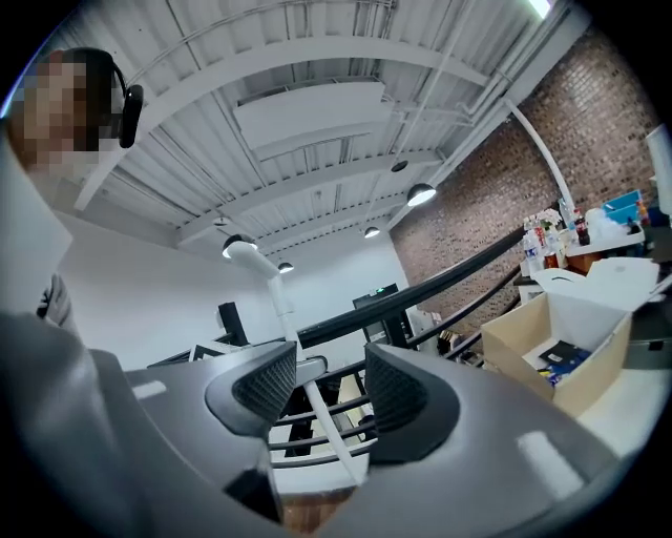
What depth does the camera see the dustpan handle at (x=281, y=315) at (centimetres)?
Approx. 20.4 cm
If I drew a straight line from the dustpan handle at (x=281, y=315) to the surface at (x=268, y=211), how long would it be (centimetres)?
Approx. 350.5 cm
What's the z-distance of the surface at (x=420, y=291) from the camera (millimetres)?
Approx. 633 mm
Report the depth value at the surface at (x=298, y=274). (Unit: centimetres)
Approx. 578.6 cm
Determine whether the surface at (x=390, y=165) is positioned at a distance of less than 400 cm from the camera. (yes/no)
Yes
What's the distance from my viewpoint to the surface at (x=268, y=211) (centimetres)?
Approx. 319.7 cm
